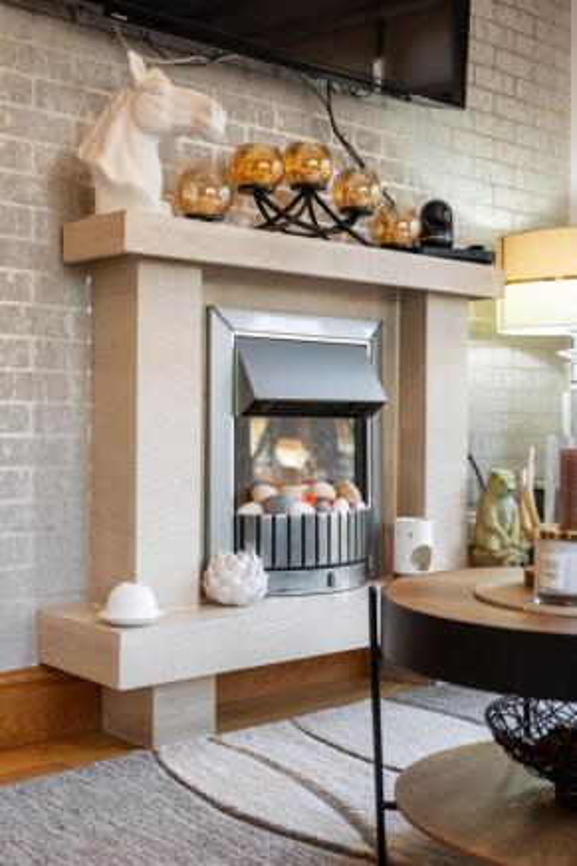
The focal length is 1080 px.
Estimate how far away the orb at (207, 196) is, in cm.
224.4
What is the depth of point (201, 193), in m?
2.190
